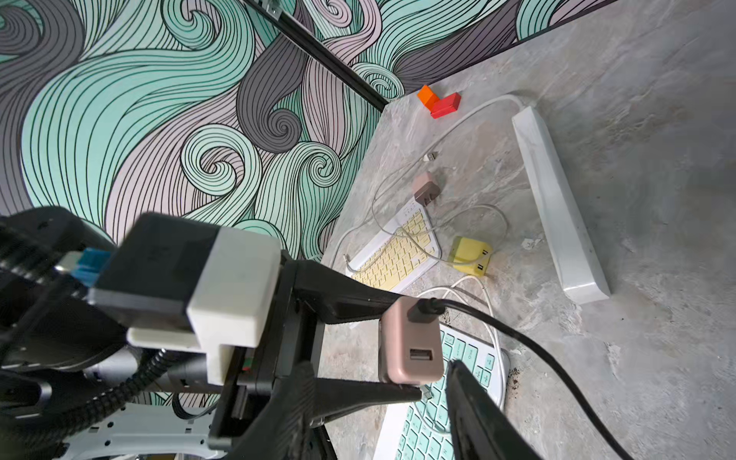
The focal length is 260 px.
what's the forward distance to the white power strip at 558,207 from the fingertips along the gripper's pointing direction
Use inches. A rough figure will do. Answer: around 7 inches
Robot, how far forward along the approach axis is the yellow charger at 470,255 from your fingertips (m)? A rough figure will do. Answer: around 0.22 meters
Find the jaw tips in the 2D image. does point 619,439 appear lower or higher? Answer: lower
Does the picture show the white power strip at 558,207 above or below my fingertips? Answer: above
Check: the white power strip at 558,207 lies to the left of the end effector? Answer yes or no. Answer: no
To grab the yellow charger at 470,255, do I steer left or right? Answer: right
